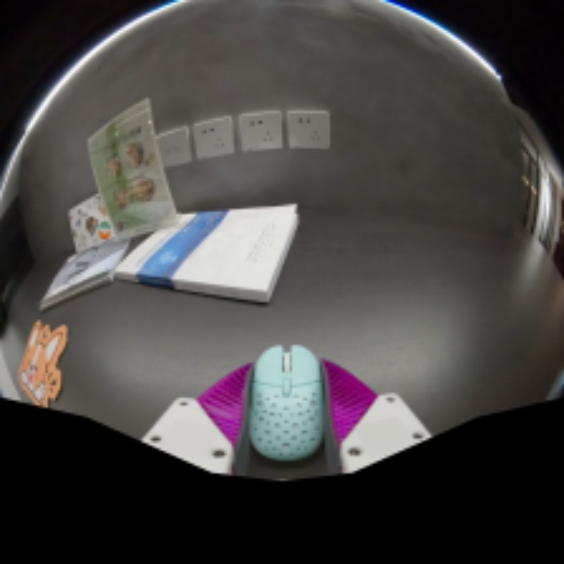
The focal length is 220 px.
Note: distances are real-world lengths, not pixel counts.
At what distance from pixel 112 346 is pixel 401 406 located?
317mm

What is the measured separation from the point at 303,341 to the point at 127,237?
0.499 meters

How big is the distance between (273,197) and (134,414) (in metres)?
0.481

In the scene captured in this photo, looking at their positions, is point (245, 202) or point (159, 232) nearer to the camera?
point (159, 232)

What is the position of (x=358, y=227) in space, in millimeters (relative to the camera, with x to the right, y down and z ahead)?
(152, -107, 413)

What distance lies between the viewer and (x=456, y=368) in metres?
0.167

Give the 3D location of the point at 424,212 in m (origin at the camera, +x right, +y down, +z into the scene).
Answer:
(0.385, -0.186, 0.486)

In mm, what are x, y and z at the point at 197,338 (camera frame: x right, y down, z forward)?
(-96, 65, 231)

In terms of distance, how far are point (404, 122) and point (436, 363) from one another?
500 millimetres

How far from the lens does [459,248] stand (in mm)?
350

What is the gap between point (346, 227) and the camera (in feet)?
1.355

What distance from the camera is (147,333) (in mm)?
235

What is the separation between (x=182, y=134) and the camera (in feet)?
1.209

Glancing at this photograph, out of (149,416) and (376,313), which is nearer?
(149,416)

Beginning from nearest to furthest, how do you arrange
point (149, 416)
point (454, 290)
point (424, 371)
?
point (149, 416) < point (424, 371) < point (454, 290)

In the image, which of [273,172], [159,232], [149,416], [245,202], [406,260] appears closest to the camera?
[149,416]

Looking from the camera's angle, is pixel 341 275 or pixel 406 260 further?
pixel 406 260

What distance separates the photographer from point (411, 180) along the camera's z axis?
43.5 centimetres

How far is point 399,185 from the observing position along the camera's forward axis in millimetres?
449

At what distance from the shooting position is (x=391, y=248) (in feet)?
1.158

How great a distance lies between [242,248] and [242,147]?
0.249 meters

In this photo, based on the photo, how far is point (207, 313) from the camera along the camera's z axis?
261 mm

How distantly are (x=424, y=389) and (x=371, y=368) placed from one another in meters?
0.063
